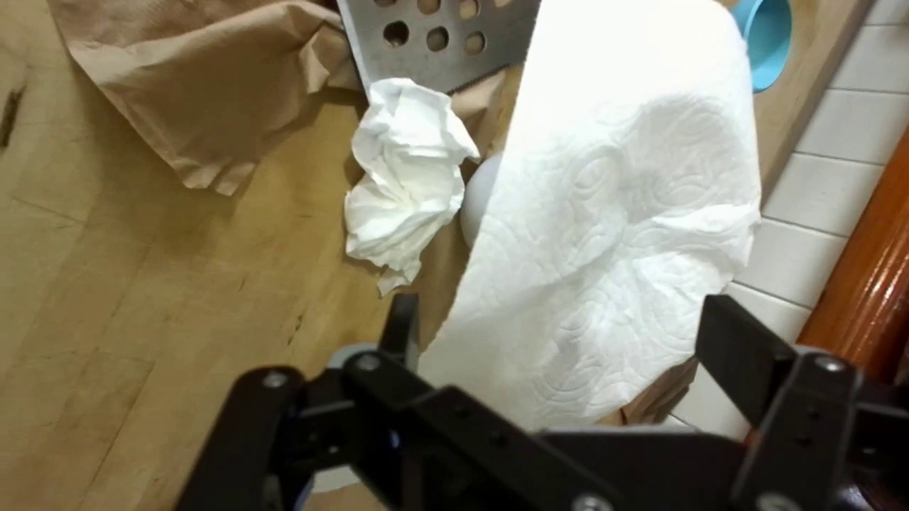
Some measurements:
### What does the small crumpled white paper measure lengthwise (millimeters)? Leave out the unit.
88

